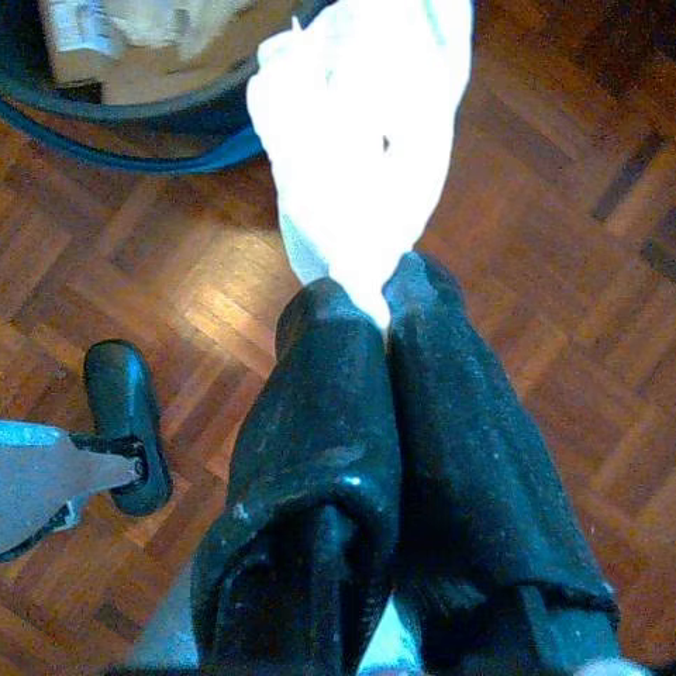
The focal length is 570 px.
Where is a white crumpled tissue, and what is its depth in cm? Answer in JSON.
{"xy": [361, 128], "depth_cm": 9.5}
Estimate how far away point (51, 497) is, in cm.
40.5
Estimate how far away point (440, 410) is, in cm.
5.9
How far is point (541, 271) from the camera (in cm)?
62.7
